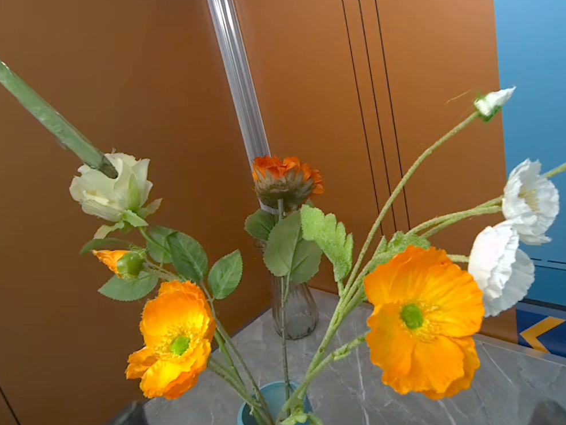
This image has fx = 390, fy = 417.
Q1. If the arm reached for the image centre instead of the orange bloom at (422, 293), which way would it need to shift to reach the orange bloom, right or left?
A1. right

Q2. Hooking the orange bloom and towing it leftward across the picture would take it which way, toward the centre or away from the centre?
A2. toward the centre

